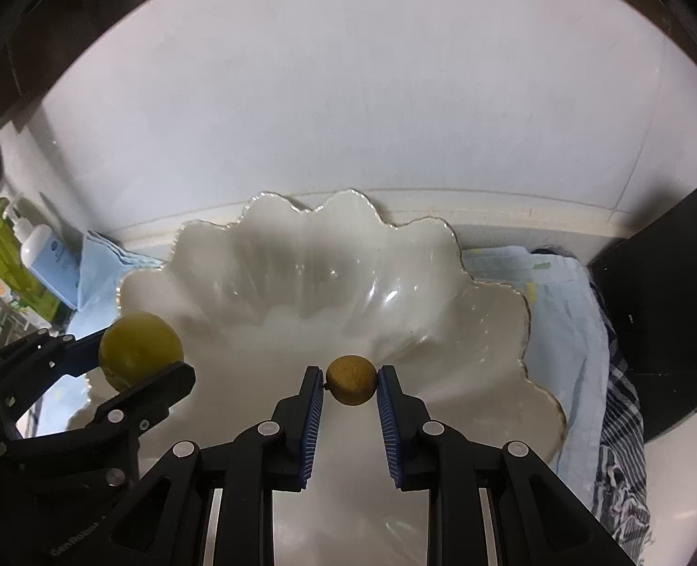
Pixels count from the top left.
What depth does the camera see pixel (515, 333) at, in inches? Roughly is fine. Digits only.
5
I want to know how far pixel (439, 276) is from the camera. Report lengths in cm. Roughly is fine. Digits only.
16
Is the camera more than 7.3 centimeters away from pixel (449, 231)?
Yes
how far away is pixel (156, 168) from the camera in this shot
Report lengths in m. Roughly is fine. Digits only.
0.18
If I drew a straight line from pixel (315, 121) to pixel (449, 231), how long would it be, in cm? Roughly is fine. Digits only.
11
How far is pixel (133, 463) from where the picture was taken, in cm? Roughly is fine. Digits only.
6
